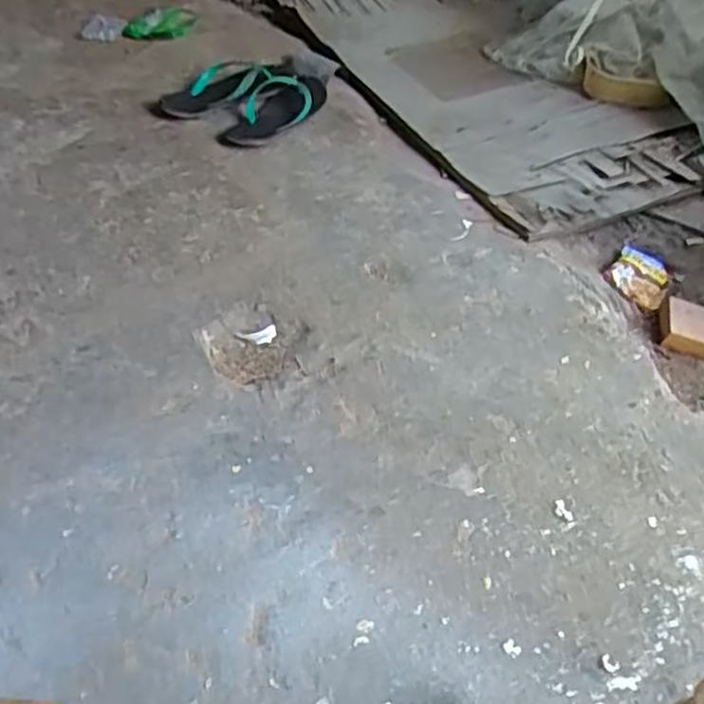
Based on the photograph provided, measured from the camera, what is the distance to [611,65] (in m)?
1.58

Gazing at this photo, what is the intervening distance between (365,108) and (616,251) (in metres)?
0.59

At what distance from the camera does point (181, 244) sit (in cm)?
116.9

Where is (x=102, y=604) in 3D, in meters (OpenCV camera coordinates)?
(-0.251, 0.255, 0.756)

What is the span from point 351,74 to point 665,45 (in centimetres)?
65.4

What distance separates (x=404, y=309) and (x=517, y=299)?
180 mm

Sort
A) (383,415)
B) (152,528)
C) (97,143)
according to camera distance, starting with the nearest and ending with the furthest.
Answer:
(152,528) → (383,415) → (97,143)

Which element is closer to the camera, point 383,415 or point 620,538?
point 620,538

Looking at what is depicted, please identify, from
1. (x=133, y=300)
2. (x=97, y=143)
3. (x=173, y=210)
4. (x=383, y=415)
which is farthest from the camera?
(x=97, y=143)

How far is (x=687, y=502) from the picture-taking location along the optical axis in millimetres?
901

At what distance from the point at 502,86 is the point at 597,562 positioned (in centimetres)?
112.4

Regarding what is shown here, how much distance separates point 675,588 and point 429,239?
2.099 feet

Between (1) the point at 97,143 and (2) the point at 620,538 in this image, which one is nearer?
(2) the point at 620,538

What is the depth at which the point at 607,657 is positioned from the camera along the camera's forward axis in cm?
75.3

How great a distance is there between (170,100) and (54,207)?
360mm

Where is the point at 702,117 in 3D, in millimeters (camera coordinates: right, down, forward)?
(709, -475, 1517)

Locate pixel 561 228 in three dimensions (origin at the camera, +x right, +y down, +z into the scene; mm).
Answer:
(354, -210, 1270)

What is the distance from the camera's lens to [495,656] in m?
0.74

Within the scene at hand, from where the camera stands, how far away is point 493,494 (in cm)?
88.1

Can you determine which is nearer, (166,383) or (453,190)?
(166,383)

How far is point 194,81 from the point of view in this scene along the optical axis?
59.91 inches

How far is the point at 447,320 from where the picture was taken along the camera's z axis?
3.555ft

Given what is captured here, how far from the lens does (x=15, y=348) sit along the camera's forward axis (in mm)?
1000
